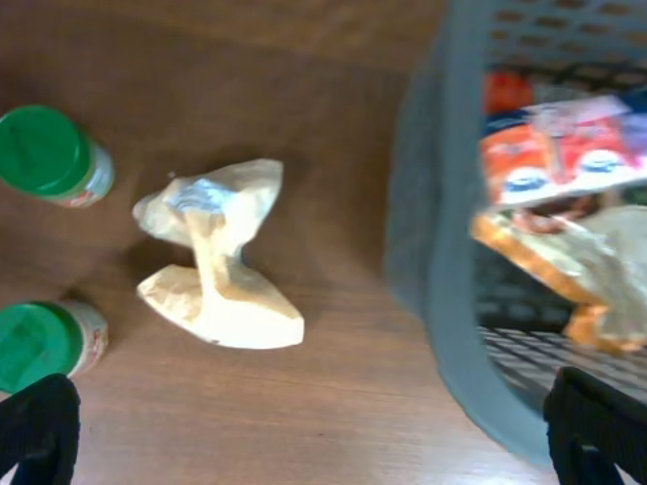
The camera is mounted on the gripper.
Can you see the crumpled cream paper bag? (Y/N)
Y

Does the camera see the spot at (259, 439) from a shorter distance than the spot at (53, 403)? (Y/N)
N

